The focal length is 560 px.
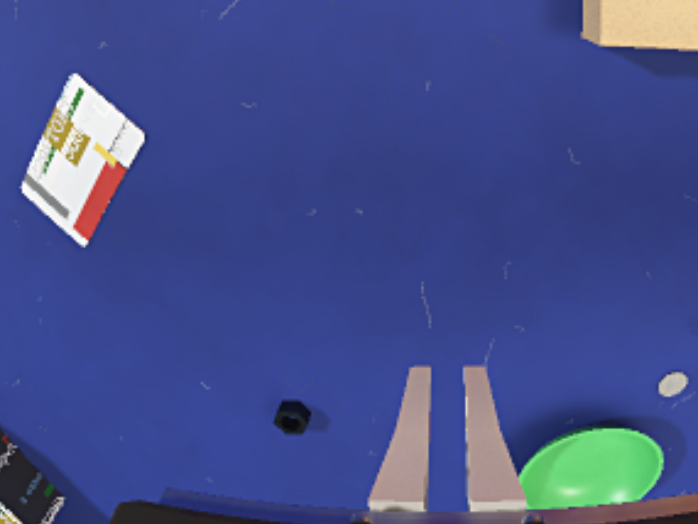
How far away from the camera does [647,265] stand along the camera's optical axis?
254 mm

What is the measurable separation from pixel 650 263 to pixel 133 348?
0.994ft

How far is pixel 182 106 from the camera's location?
252 mm

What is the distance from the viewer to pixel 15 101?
0.266 meters

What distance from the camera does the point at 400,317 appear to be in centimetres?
28.9

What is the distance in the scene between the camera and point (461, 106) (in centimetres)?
23.2

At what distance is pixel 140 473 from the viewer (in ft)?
1.318

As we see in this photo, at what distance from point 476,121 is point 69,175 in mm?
216

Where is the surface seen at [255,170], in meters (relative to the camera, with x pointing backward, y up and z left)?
(-0.262, 0.043, 0.045)

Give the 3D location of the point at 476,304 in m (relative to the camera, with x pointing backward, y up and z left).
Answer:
(-0.279, -0.022, -0.064)

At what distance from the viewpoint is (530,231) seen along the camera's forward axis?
0.255 meters

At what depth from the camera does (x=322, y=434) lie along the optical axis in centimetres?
34.2

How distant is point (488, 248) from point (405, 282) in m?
0.045
